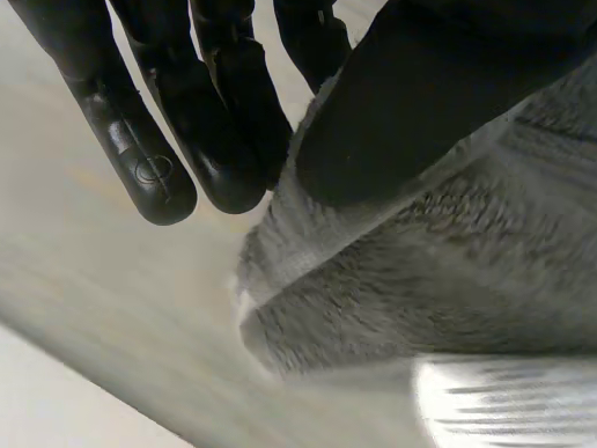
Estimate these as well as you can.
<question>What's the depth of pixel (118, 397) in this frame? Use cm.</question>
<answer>57.6 cm</answer>
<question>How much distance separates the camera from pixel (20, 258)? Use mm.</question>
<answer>568 mm</answer>
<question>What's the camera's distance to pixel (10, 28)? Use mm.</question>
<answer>543 mm</answer>
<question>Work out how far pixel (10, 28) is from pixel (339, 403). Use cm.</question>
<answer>62.0 cm</answer>
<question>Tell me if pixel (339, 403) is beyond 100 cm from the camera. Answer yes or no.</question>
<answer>no</answer>
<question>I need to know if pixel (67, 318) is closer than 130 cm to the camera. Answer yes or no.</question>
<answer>yes</answer>
